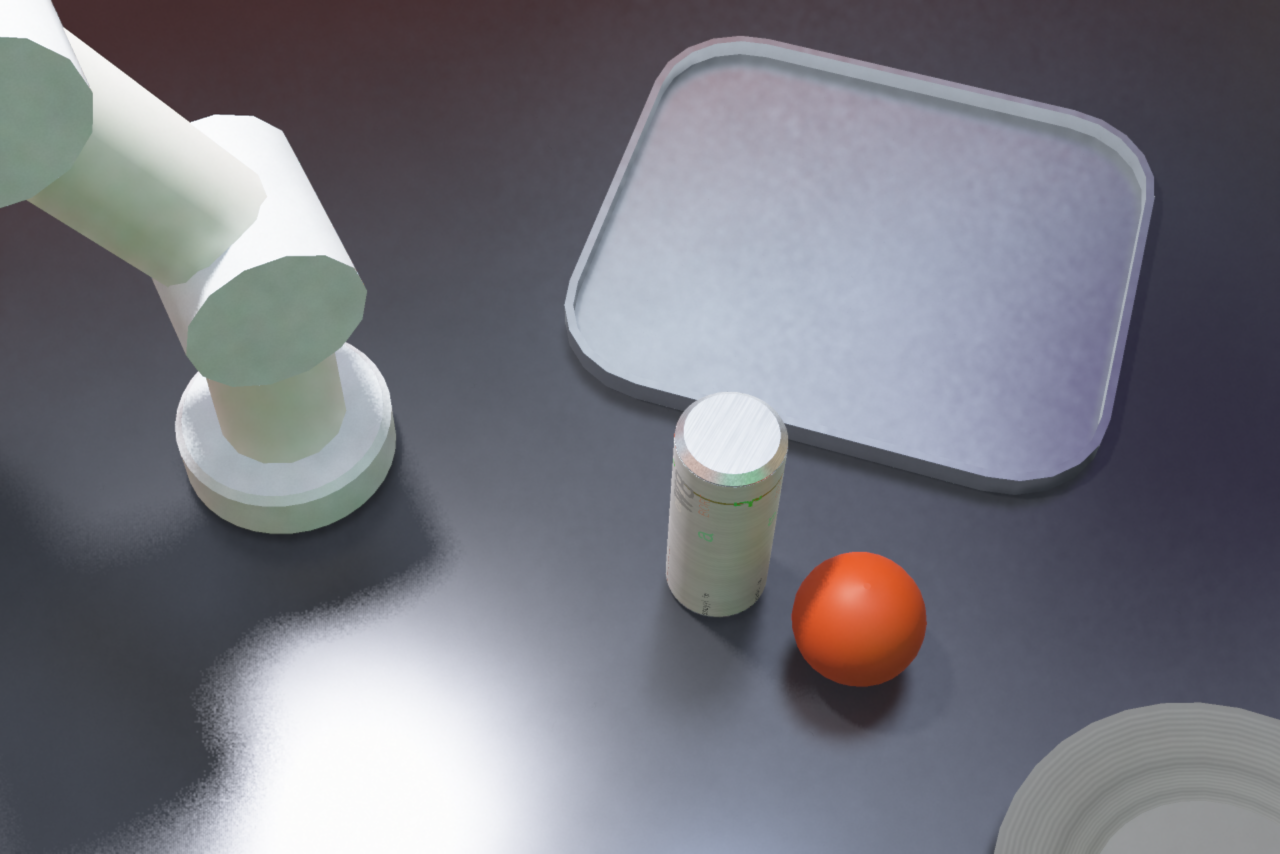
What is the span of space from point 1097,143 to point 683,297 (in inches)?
11.38

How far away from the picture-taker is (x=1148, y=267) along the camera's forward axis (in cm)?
107.7

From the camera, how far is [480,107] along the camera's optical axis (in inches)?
44.85

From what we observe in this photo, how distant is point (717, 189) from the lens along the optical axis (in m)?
1.10

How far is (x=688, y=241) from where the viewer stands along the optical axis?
3.534ft

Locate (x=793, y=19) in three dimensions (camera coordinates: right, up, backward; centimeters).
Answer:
(10.1, 26.8, -119.0)

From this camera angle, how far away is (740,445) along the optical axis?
83.8 cm

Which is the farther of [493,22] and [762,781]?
[493,22]

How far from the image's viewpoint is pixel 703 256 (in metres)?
1.07

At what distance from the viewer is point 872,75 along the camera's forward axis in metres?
1.15

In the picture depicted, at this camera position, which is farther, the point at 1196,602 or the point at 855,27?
the point at 855,27

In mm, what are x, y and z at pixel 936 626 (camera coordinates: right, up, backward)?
(153, -103, -938)

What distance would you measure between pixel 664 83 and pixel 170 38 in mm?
321

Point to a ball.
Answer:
(859, 619)

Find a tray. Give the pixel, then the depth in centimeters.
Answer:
(870, 262), 107.1 centimeters

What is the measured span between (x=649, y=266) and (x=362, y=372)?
0.19m

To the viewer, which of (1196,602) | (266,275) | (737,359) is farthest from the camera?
(737,359)

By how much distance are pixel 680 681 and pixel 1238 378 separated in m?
0.38

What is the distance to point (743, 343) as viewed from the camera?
103.5cm
